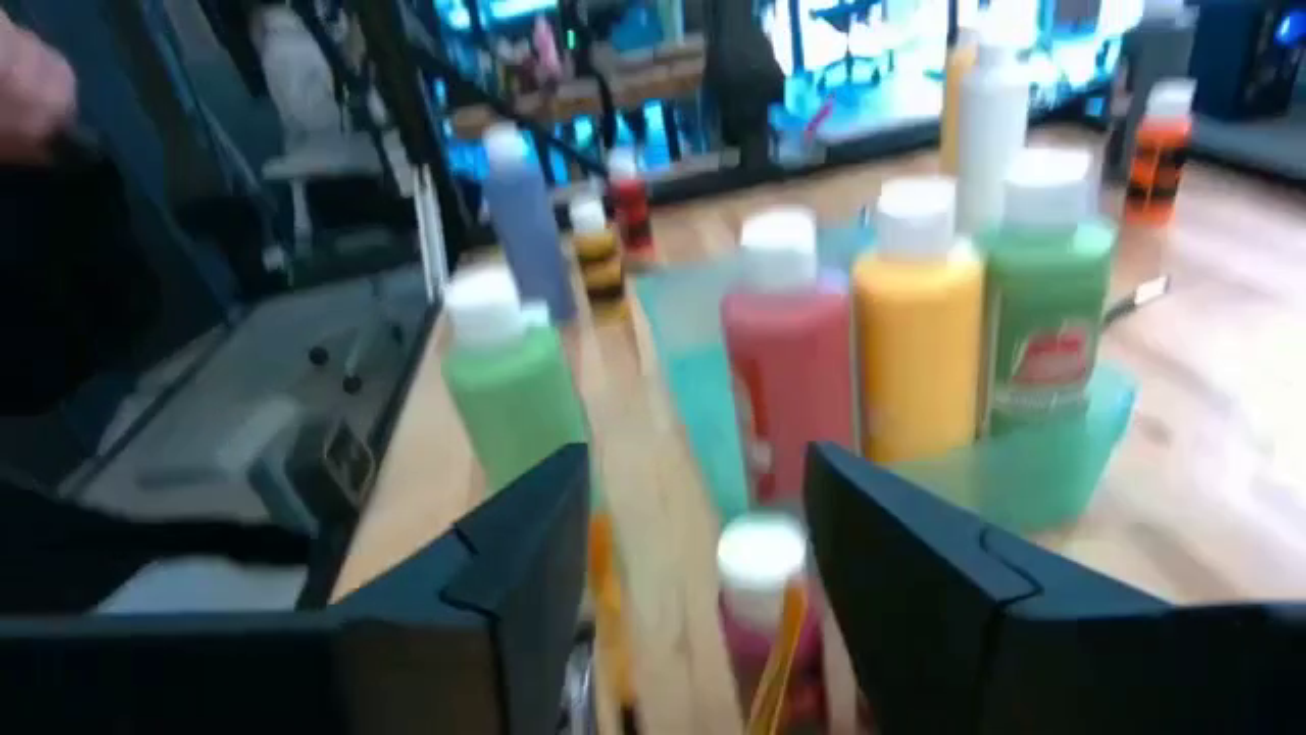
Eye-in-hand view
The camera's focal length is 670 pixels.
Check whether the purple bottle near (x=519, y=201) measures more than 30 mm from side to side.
yes
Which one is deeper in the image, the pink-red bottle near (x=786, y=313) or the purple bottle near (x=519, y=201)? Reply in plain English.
The purple bottle, I'd say.
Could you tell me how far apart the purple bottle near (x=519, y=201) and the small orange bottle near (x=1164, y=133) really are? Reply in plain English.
I'd say 497 mm.
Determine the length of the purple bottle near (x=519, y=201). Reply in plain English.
About 165 mm.
